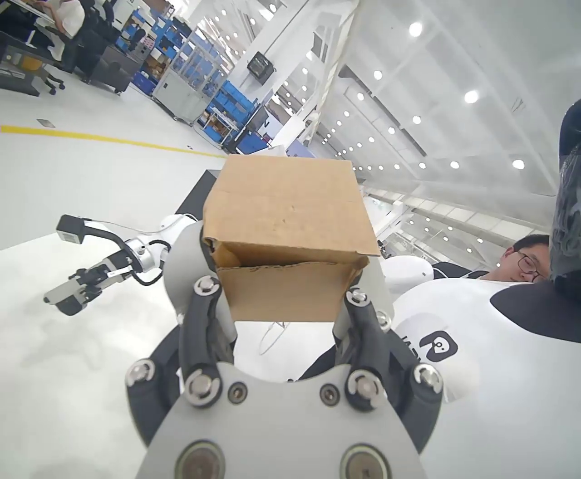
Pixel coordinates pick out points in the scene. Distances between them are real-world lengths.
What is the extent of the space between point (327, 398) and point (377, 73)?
7727mm

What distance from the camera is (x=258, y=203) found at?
0.113 metres

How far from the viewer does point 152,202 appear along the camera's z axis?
7.256 feet

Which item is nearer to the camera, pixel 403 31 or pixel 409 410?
pixel 409 410

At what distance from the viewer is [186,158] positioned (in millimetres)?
3943

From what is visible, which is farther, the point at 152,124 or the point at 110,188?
the point at 152,124

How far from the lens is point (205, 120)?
260.25 inches

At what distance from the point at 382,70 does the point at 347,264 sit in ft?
24.572

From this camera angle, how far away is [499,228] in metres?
5.444

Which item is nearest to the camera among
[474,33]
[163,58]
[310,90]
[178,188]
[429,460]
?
[429,460]

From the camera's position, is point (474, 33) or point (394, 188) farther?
point (394, 188)

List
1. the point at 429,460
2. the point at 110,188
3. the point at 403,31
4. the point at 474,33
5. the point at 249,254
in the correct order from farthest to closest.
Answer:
the point at 403,31 > the point at 474,33 > the point at 110,188 > the point at 429,460 > the point at 249,254

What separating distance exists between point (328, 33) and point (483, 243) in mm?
7104

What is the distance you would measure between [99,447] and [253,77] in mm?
7841

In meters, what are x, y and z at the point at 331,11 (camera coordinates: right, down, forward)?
(1.180, -5.706, 4.945)

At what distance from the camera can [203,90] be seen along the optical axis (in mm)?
5610

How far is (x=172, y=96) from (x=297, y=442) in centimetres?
694.2

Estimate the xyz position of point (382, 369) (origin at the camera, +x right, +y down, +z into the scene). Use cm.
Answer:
(3.1, 3.9, 6.6)

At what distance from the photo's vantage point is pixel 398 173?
8053mm

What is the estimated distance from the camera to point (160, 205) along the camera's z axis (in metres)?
2.281

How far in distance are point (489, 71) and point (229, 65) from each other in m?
6.414

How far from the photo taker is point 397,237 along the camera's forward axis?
7.650 meters

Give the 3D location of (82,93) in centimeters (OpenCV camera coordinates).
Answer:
(-283.6, -210.3, 279.9)
